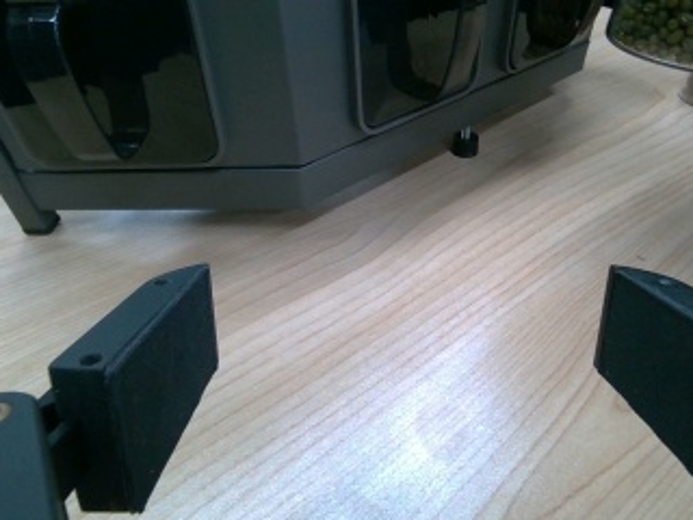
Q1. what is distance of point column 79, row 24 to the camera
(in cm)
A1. 12.5cm

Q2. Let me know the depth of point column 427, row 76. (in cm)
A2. 17.0cm

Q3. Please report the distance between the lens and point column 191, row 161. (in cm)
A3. 15.9cm

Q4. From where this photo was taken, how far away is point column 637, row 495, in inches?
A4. 4.2in

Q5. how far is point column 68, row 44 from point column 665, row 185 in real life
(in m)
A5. 0.235m

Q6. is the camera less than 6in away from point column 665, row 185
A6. no

